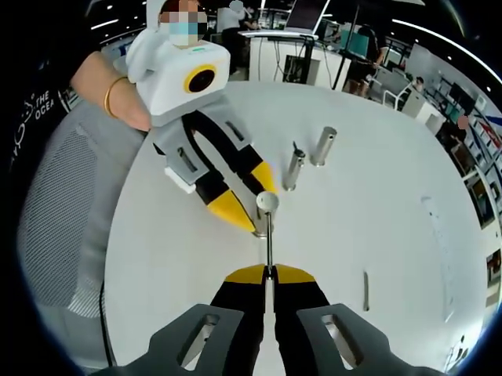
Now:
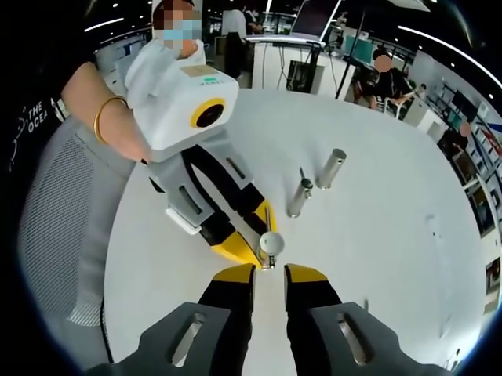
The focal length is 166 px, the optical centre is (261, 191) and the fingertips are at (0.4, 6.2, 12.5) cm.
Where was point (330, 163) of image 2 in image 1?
[322, 140]
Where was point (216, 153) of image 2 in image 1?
[215, 117]
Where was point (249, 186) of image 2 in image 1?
[247, 148]
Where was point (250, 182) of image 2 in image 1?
[249, 144]
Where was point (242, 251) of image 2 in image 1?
[236, 211]
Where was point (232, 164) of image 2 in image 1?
[231, 127]
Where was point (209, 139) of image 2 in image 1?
[208, 105]
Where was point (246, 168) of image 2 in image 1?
[245, 131]
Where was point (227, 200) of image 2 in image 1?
[226, 162]
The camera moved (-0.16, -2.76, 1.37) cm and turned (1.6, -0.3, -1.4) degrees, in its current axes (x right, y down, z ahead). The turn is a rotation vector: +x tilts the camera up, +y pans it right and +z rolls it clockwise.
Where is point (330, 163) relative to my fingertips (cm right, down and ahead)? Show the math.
Match in image 1: (322, 140)
Lens distortion: too large to triangulate
Estimated depth ≈ 20.1 cm
Right of the camera ≈ 9.1 cm
Down from the camera ≈ -3.7 cm
Offset = (right, down, depth) - fingertips = (9.1, -3.7, 20.1) - (0.4, 6.2, 12.5) = (8.7, -9.9, 7.6) cm
Between the fingers? no
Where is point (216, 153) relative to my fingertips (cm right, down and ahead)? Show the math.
Match in image 1: (215, 117)
Lens distortion: too large to triangulate
Estimated depth ≈ 14.7 cm
Right of the camera ≈ -4.2 cm
Down from the camera ≈ -3.5 cm
Offset = (right, down, depth) - fingertips = (-4.2, -3.5, 14.7) - (0.4, 6.2, 12.5) = (-4.6, -9.7, 2.2) cm
Between the fingers? no
